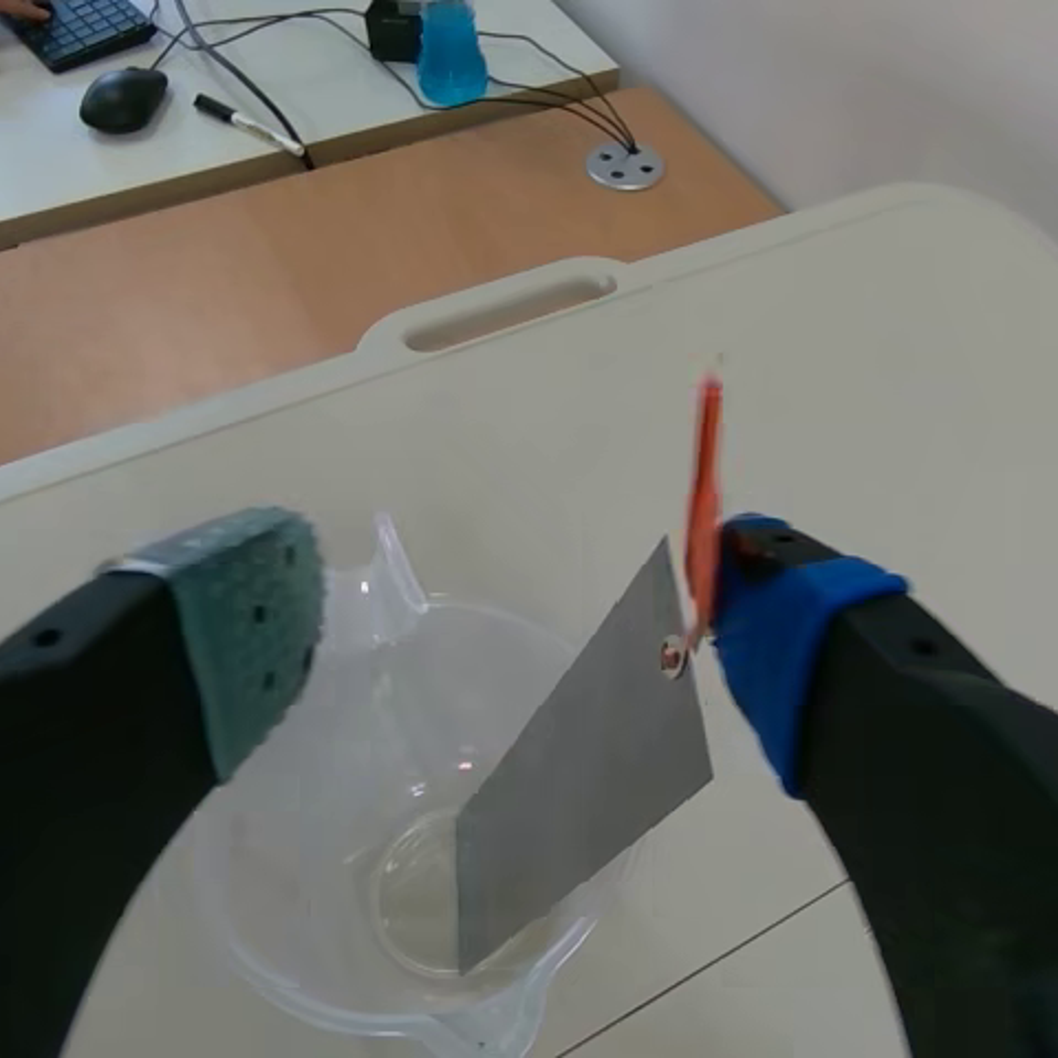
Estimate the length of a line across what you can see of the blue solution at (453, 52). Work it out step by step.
Physical size ~ 5.8 cm
Edges: (422, 52), (481, 52)
Size in pixels = 481 - 422 = 59 px
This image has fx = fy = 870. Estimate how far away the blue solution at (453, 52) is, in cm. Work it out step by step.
Depth = focal length * physical size / size in pixels = 870 * 5.8 / 59 = 85.5 cm
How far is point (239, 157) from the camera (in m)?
0.787
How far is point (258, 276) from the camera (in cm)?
72.2
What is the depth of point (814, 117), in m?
0.730
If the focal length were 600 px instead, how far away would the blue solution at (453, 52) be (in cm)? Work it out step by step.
Depth = focal length * physical size / size in pixels = 600 * 5.8 / 59 = 59.0 cm
